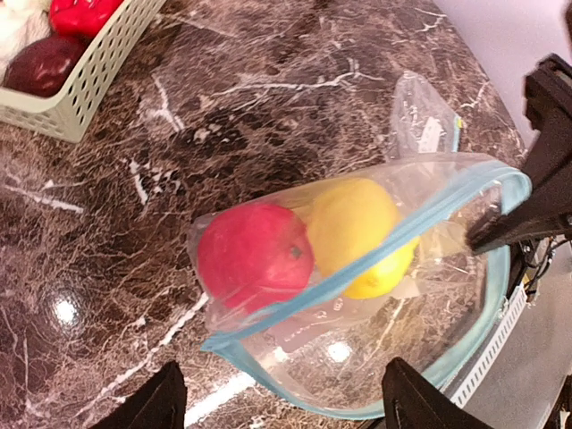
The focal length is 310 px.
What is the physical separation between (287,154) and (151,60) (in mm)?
168

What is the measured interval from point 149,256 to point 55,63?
16.9 centimetres

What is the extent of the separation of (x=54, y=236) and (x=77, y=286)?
46 millimetres

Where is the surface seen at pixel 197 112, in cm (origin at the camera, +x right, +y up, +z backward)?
(-7.5, 9.6, -26.7)

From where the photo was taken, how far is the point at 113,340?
0.21 meters

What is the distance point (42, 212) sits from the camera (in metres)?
0.20

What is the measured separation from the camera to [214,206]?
0.26 metres

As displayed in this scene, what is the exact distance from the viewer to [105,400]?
191 mm

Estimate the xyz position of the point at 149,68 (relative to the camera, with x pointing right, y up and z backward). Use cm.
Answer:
(-12.6, 14.4, -25.8)

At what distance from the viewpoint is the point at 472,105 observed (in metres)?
0.44

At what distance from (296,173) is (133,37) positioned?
0.689 ft

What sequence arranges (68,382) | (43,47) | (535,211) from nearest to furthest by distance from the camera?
1. (535,211)
2. (43,47)
3. (68,382)

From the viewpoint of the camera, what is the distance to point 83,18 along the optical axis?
0.17 m

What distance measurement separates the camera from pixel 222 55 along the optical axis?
0.943 ft

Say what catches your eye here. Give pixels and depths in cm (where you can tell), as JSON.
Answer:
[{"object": "yellow fruit", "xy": [357, 228]}, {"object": "red fruit", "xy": [255, 255], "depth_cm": 17.3}]

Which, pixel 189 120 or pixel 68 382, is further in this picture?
pixel 189 120

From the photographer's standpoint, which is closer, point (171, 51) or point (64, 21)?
point (64, 21)

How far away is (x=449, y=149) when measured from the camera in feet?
1.22
